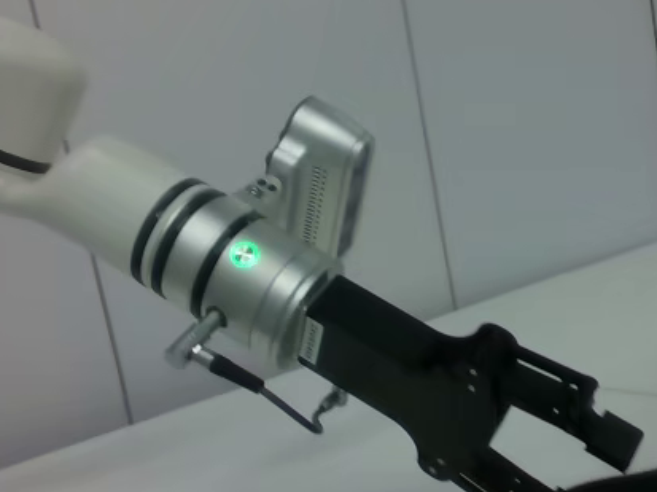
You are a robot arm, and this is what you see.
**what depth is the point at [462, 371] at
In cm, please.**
about 43.2 cm

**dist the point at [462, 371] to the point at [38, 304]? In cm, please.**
about 53.5 cm

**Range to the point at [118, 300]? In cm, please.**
about 90.1 cm

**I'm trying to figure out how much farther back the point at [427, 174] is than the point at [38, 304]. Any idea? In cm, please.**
about 22.2 cm

